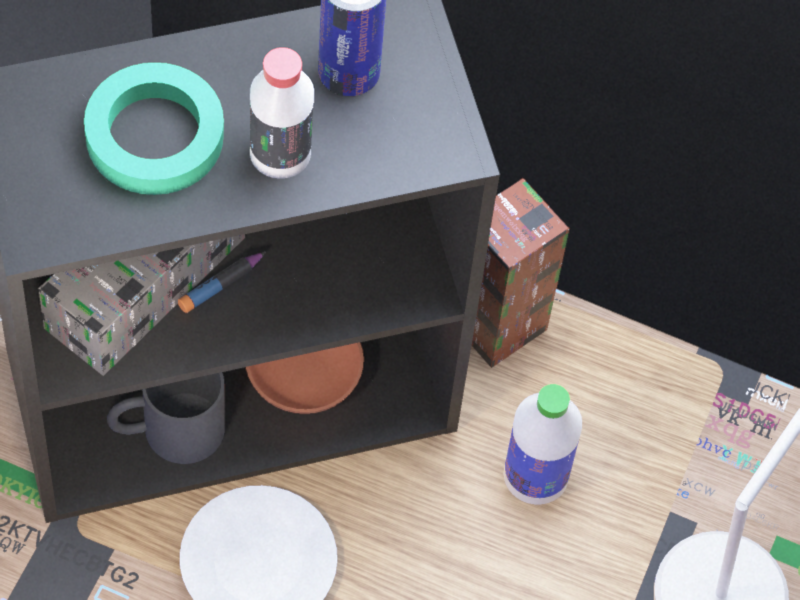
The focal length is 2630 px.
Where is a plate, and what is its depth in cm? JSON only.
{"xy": [258, 548], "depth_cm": 255.5}
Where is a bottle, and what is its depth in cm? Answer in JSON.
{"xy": [542, 446], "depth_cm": 249.2}
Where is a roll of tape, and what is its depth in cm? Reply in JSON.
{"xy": [154, 170], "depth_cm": 215.8}
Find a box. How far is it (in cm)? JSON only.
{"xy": [518, 273], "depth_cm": 251.3}
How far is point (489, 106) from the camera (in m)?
3.093
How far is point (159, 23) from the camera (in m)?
3.252
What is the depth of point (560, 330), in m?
2.693
